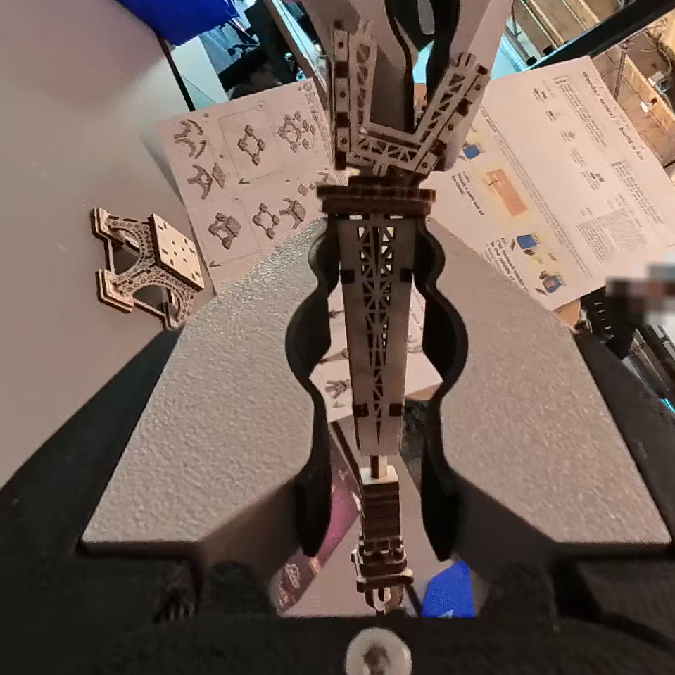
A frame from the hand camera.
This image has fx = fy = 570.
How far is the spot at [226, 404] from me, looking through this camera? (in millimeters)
83 millimeters or so.
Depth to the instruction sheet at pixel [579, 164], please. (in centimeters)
64.2 centimeters from the camera.
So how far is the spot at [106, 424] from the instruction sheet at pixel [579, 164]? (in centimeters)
Straight line: 68.5 centimeters.
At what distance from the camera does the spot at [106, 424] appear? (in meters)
About 0.081 meters from the camera.
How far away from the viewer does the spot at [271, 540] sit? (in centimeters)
The spot at [271, 540] sits about 7.5 centimeters away.
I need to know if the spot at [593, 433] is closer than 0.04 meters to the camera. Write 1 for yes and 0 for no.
0
